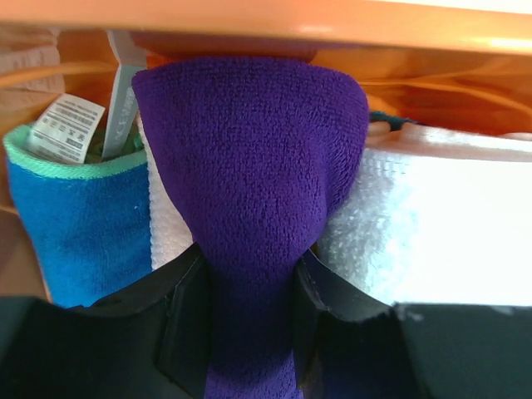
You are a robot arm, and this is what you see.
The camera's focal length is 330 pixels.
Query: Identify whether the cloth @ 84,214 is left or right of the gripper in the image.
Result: Left
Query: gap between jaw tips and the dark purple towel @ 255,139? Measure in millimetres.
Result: 64 mm
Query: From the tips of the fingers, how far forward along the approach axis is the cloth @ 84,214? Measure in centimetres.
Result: 0.8 cm
